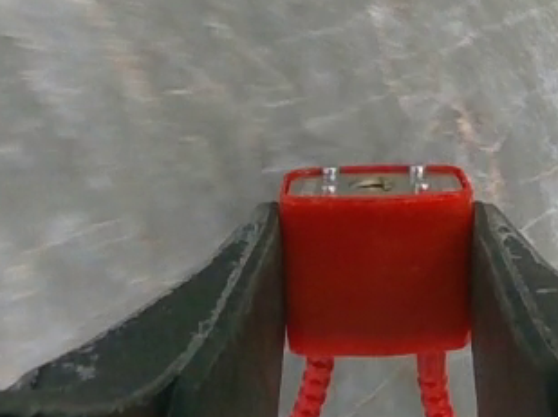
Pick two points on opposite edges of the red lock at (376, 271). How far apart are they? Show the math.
Real span ≈ 3.2 cm
Edges: (376, 166), (376, 354)
Span in the image = 354 − 166 = 188 px
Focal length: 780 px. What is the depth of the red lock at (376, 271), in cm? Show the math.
Depth = focal length × real span / span in the image = 780 × 3.2 / 188 = 13.3 cm
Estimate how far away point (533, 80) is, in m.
0.18
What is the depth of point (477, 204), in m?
0.14
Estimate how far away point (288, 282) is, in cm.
13.2
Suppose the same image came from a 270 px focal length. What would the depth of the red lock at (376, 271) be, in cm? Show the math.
Depth = focal length × real span / span in the image = 270 × 3.2 / 188 = 4.6 cm
